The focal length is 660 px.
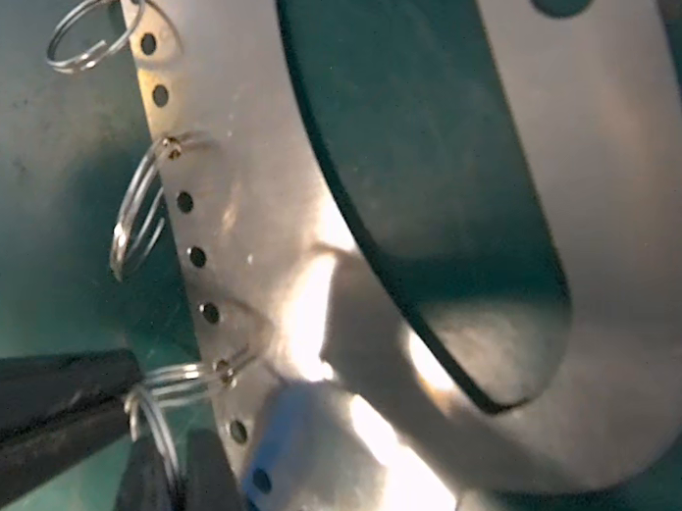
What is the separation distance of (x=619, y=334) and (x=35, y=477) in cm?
8.3

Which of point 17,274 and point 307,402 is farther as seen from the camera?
point 17,274

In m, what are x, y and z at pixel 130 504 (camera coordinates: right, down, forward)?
(-0.025, 0.027, 0.082)

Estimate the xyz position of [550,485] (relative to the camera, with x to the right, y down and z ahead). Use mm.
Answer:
(27, 28, 113)

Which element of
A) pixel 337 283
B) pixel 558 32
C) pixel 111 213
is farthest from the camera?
pixel 111 213

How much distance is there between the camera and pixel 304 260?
0.12 meters

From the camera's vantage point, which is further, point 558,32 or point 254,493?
point 254,493

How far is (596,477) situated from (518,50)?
0.06m

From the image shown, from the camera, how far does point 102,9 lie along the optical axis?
12.9cm

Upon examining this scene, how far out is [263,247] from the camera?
12.5 centimetres

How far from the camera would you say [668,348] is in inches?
4.01

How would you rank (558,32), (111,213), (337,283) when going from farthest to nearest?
(111,213) → (337,283) → (558,32)

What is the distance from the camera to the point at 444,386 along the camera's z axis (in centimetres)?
11.6

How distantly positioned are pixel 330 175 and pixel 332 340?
0.03 metres

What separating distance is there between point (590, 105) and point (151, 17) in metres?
0.08

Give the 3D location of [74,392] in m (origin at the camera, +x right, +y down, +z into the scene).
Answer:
(-0.041, 0.020, 0.102)

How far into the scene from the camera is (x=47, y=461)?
100mm

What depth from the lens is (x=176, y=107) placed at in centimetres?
12.6

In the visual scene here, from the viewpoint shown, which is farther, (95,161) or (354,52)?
(95,161)

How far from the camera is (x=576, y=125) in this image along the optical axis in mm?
98

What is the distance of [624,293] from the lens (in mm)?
102

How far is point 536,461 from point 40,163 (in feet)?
0.37

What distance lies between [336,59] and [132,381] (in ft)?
0.20
